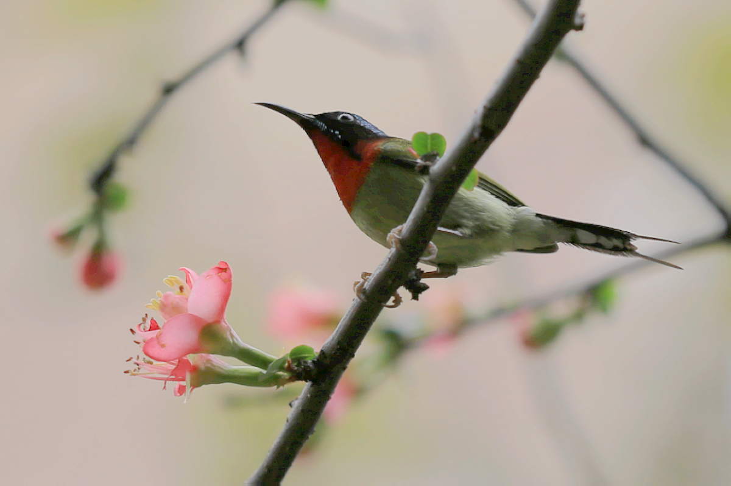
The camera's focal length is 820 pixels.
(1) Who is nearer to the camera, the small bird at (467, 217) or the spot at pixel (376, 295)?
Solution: spot at pixel (376, 295)
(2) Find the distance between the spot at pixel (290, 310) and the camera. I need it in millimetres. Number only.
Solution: 233
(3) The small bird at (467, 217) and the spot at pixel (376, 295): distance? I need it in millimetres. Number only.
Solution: 55
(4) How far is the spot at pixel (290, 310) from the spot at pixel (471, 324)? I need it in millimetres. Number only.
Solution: 52
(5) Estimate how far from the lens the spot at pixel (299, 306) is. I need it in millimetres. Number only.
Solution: 233
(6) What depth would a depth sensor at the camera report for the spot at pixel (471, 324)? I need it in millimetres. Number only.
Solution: 236
